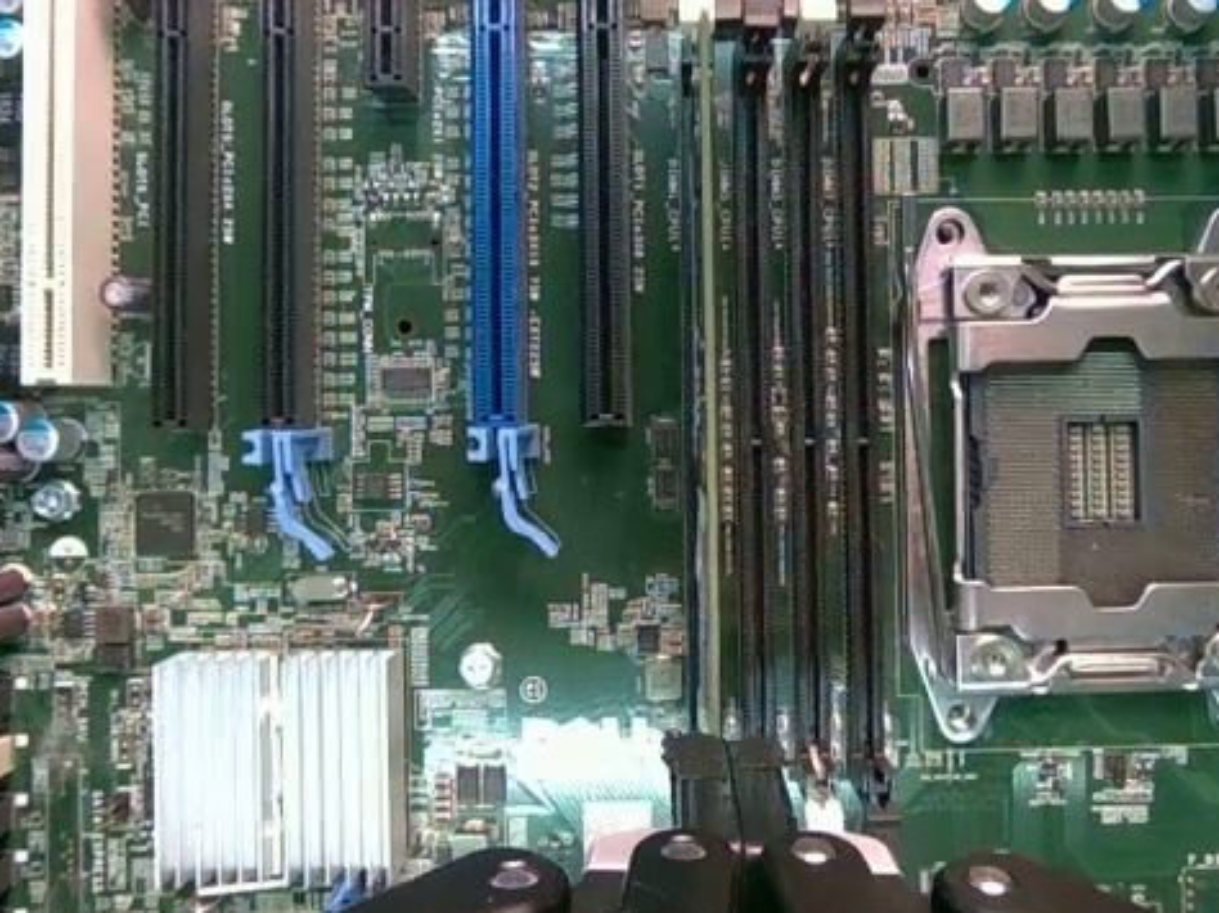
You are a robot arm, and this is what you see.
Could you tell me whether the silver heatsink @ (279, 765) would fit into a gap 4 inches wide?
Yes.
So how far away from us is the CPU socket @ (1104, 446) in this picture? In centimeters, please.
19.8 centimeters.
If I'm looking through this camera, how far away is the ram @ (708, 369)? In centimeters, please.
19.5 centimeters.
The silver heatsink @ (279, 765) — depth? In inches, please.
7.4 inches.
